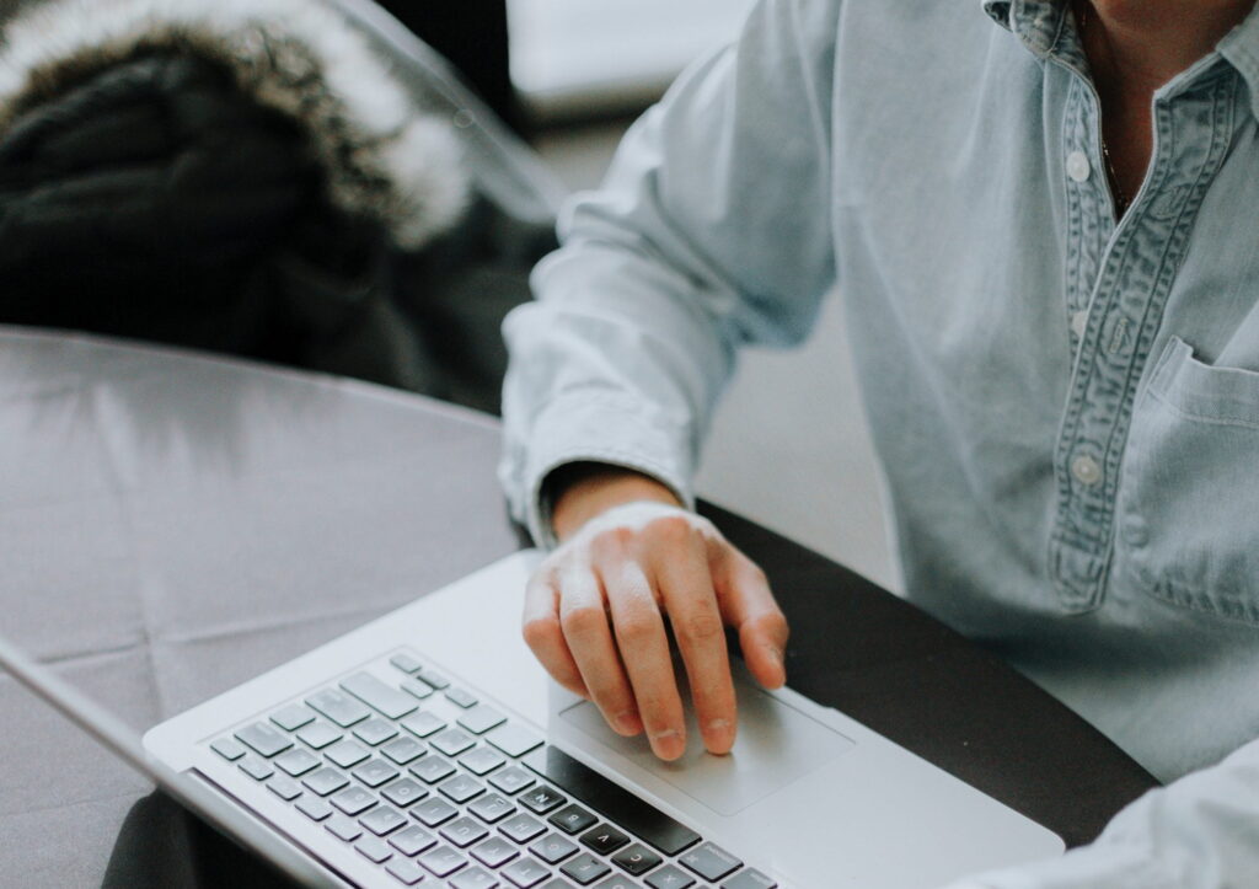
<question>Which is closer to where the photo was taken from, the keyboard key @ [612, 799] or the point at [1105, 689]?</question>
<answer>the keyboard key @ [612, 799]</answer>
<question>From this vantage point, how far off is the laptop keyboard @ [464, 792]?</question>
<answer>I'd say 35.0 inches.</answer>
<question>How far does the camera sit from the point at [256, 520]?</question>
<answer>Close to 44.0 inches.</answer>
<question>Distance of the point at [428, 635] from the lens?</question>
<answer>39.3 inches, roughly.</answer>
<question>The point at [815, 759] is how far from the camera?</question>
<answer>I'd estimate 36.4 inches.</answer>
